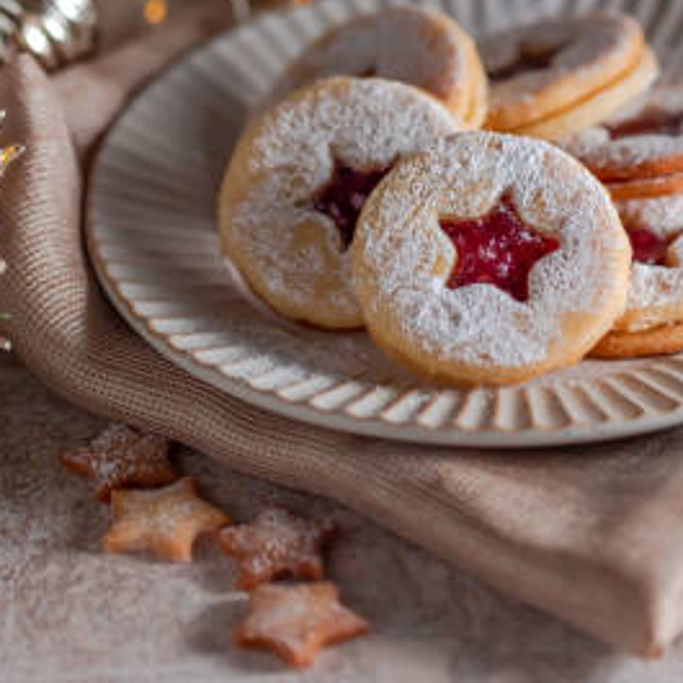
[request] From where this photo was taken, how far away is the round sandwich cookie seen at (490, 261) in mm? Answer in JSON.
[reply] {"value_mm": 556}
[request] What's the camera's distance to the surface at (150, 150) in mm? Answer in JSON.
[reply] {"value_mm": 628}
[request] quick q: the surface at (539, 42) under 1000 millimetres from the cam? Answer in JSON.
[reply] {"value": true}
